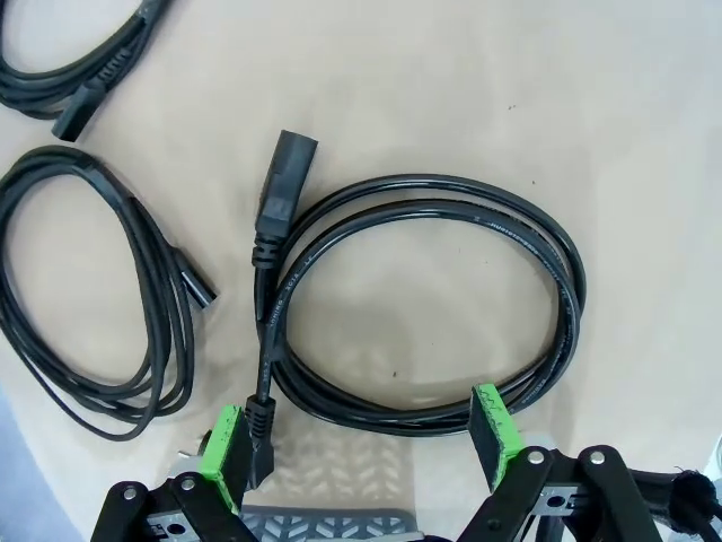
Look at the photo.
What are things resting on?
A plain beige surface
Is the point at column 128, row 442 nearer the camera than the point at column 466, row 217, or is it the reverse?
The point at column 466, row 217
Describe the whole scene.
Three coiled black cables lie on a beige surface: one in the middle, one at the left and one partly cut off at the top left. Two black gripper fingers with bright green pads come in from the bottom, on either side of a grey patterned part. The middle cable has a chunky connector pointing up and another end near the left finger.
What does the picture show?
Coiled black cables with plug ends lie on a pale surface, with a gripper's green-padded fingers reaching in from the bottom.
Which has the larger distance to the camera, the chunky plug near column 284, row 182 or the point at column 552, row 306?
The point at column 552, row 306
